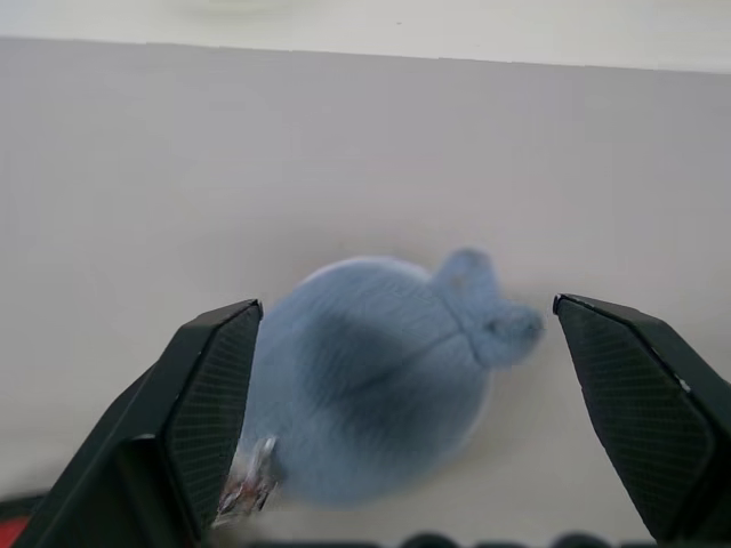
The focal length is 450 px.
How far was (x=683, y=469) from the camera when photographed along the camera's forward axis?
0.065m

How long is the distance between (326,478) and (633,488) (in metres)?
0.074

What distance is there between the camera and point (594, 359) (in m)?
0.090

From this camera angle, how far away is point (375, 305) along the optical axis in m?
0.114

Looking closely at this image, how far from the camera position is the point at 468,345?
0.129 meters

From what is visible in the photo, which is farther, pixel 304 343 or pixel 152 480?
pixel 304 343

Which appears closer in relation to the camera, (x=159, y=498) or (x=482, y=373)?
(x=159, y=498)

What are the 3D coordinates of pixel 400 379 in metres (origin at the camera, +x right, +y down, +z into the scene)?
(0.011, 0.029, 0.122)

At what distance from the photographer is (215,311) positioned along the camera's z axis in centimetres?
9.2

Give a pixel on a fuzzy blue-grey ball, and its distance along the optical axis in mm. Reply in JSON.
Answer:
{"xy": [377, 389], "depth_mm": 121}

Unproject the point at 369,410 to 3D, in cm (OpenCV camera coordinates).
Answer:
(0.3, 3.7, 12.1)

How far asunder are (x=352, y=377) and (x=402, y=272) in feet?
0.103

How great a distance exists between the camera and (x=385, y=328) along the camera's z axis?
11.4cm

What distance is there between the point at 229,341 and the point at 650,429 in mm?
73

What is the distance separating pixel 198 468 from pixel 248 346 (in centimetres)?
3.1

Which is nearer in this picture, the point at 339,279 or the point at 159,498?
the point at 159,498

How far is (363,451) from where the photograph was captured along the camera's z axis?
121mm

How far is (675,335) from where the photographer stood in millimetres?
77
